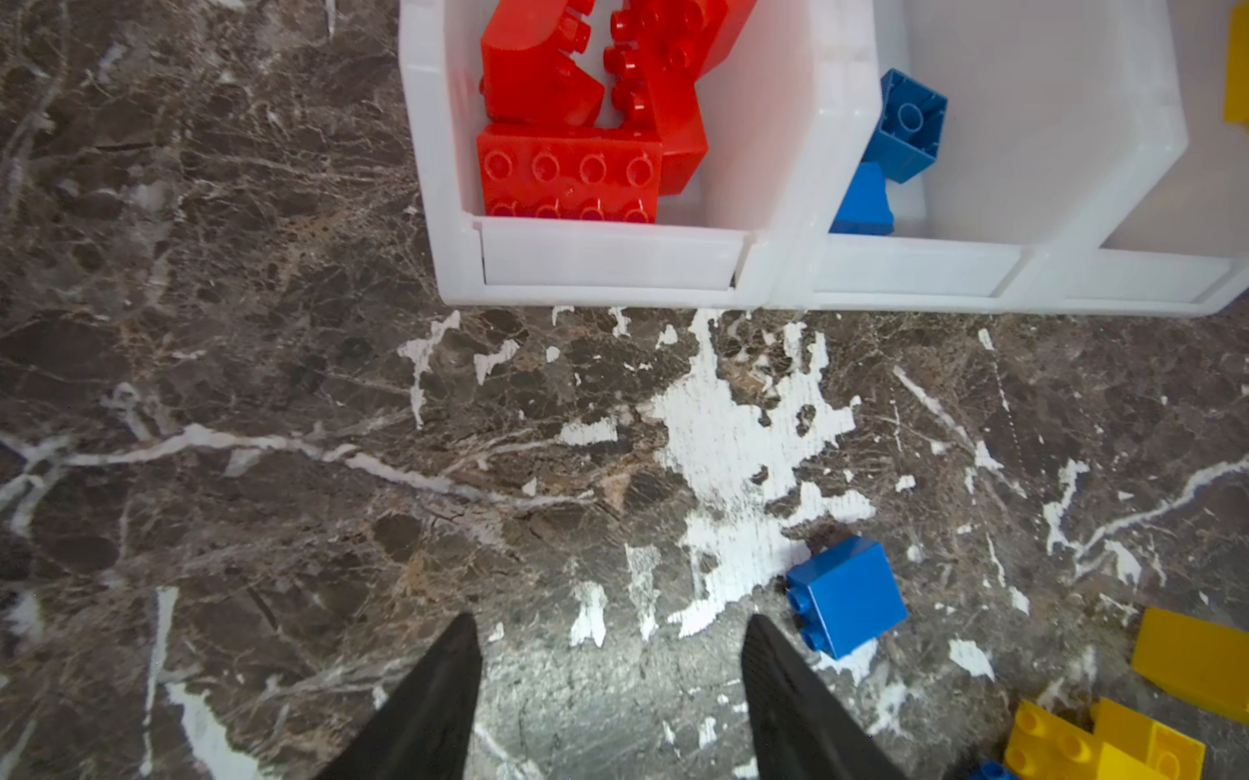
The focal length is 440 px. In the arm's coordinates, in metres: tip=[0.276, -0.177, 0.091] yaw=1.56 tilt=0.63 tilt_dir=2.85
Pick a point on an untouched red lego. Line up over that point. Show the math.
Untouched red lego: at (691, 30)
Where the gripper would land: (563, 555)
Error right in the image: about 0.035 m
Error up in the image: about 0.168 m
Image right, in the arm's axes = (cos(yaw), sin(yaw)) = (cos(1.56), sin(1.56)) = (0.011, 1.000)
Image up, in the arm's axes = (-sin(yaw), cos(yaw)) = (-1.000, 0.011)
Move = error right * image right + error up * image up = 0.035 * (0.011, 1.000) + 0.168 * (-1.000, 0.011) = (-0.168, 0.037) m
Goal = tip + move = (0.276, -0.177) + (-0.168, 0.037) = (0.108, -0.140) m
Distance to move = sqrt((-0.168)^2 + 0.037^2) = 0.172 m
Already lined up (within 0.02 m)? 0.172 >= 0.02, so no
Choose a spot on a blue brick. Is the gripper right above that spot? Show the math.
Blue brick: at (843, 589)
Where the gripper would land: (563, 555)
Error right in the image: about 0.113 m
Error up in the image: about -0.015 m
Image right, in the arm's axes = (cos(yaw), sin(yaw)) = (cos(1.56), sin(1.56)) = (0.011, 1.000)
Image up, in the arm's axes = (-sin(yaw), cos(yaw)) = (-1.000, 0.011)
Move = error right * image right + error up * image up = 0.113 * (0.011, 1.000) + (-0.015) * (-1.000, 0.011) = (0.016, 0.113) m
Goal = tip + move = (0.276, -0.177) + (0.016, 0.113) = (0.292, -0.064) m
Distance to move = sqrt(0.016^2 + 0.113^2) = 0.114 m
Lined up (within 0.02 m)? 0.114 >= 0.02, so no
